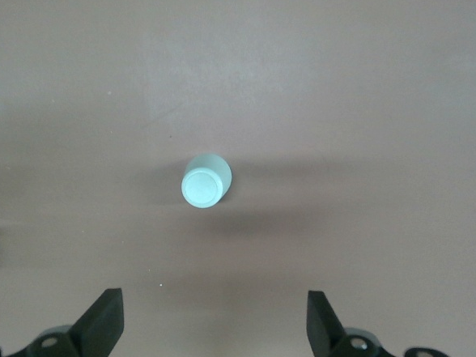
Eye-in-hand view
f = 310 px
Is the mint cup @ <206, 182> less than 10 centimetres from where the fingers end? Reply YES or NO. NO
